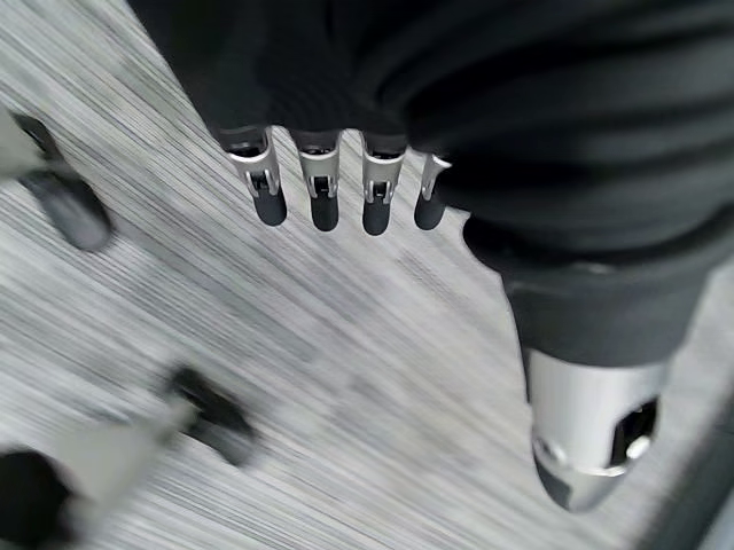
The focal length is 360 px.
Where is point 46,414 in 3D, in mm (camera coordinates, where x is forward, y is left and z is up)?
(553, 511, -185)

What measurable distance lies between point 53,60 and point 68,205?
0.209m

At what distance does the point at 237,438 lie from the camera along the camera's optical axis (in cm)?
58.6

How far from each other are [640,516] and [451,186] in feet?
4.267

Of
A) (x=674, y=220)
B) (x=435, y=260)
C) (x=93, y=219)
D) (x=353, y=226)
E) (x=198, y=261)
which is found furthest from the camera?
(x=435, y=260)

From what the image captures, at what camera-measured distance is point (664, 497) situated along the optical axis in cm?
94.7

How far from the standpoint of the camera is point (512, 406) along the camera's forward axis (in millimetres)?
803

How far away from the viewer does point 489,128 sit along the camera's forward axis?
6.1 cm

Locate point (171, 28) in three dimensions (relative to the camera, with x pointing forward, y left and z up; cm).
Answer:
(6.9, 3.9, 5.2)

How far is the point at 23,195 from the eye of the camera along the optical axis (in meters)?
0.503

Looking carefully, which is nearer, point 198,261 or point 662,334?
point 662,334

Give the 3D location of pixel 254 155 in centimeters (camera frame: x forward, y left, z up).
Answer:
(12.7, 4.3, 5.0)

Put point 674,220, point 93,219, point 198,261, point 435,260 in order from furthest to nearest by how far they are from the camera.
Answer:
point 435,260 → point 198,261 → point 93,219 → point 674,220

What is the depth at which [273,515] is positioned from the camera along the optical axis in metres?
0.679

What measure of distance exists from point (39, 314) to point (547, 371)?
2.305 feet

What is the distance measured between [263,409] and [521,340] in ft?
2.087

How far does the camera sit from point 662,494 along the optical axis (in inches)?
37.80

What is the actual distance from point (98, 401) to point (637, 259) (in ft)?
2.376

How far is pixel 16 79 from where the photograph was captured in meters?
0.479

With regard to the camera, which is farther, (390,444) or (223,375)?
(390,444)

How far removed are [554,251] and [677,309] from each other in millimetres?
29

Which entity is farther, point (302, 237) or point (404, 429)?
point (404, 429)

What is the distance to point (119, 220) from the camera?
1.769 feet
